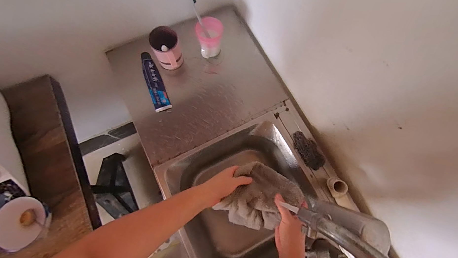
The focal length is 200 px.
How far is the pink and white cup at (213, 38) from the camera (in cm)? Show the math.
Edge pixels: (208, 16), (208, 58)
Actual size ~ 13.4 cm
Apparent size = 58 - 16 = 42 px
Depth = focal length * actual size / apparent size = 200 * 13.4 / 42 = 63.8 cm
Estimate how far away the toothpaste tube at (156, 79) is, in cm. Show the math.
Edge pixels: (145, 51), (164, 110)
Actual size ~ 19.6 cm
Apparent size = sqrt((164 - 145)**2 + (110 - 51)**2) = 62 px
Depth = focal length * actual size / apparent size = 200 * 19.6 / 62 = 63.2 cm
